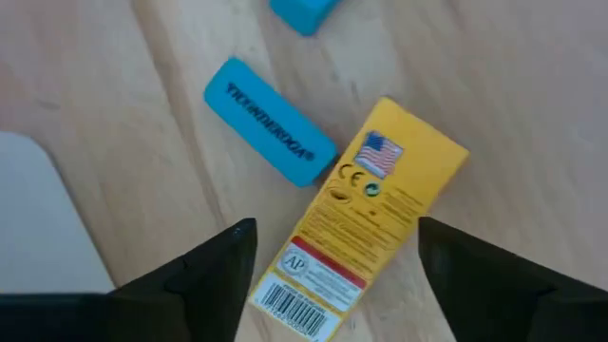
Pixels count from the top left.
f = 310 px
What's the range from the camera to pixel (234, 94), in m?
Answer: Close to 0.117 m.
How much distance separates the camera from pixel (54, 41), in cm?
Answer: I'd say 13.1 cm.
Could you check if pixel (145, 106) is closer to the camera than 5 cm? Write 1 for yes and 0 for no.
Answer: 0
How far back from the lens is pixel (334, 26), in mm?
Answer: I'd estimate 117 mm.
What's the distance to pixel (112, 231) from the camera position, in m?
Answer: Roughly 0.138 m from the viewpoint.
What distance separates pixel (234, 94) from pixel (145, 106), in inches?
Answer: Around 1.7 in.
